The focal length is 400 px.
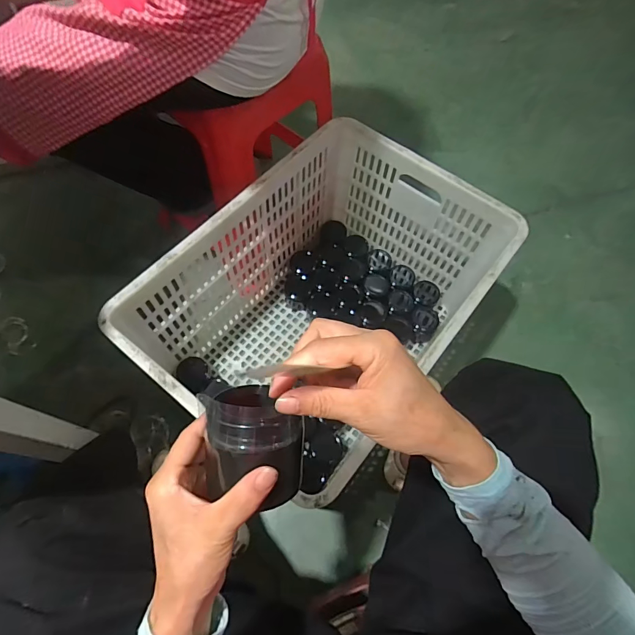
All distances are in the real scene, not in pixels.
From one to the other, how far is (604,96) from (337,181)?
3.416 ft

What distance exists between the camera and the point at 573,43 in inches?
50.17

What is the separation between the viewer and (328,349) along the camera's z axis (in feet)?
0.798

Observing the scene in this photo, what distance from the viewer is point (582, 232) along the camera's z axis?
3.518ft

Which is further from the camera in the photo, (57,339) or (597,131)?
(597,131)

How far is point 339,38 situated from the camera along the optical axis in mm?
1408

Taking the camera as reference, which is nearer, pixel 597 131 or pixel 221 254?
pixel 221 254

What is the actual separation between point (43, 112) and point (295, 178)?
0.407 metres

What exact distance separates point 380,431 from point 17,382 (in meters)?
0.910

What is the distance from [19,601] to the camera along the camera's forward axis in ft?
1.153

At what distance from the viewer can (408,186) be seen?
0.783 m

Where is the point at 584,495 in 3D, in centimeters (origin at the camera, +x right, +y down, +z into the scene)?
(28.2, 18.8, 41.8)

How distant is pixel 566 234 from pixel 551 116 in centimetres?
36.9

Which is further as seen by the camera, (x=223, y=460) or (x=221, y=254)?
(x=221, y=254)

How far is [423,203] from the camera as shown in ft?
2.593

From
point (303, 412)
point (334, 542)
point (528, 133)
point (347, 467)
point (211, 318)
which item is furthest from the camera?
point (528, 133)

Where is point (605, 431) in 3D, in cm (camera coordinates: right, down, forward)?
(63.2, 25.0, 86.6)

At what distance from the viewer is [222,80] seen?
21.86 inches

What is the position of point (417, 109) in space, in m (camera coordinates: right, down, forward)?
(0.336, -0.699, 1.327)

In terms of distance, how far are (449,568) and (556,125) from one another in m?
1.213

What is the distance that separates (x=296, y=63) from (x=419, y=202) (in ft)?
1.105

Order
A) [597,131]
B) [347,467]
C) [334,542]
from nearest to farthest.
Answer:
[347,467]
[334,542]
[597,131]

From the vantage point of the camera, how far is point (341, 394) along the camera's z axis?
9.53 inches
